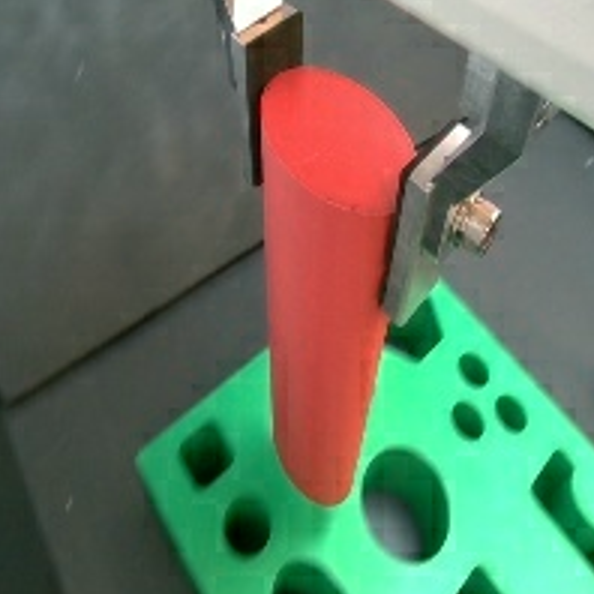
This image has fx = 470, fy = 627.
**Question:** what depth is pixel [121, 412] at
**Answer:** About 12.9 in.

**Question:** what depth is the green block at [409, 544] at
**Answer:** About 11.7 in.

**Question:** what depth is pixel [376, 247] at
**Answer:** About 5.0 in.

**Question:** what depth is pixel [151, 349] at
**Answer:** About 14.0 in.

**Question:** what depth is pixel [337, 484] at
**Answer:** About 8.8 in.

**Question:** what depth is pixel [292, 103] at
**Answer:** About 5.3 in.

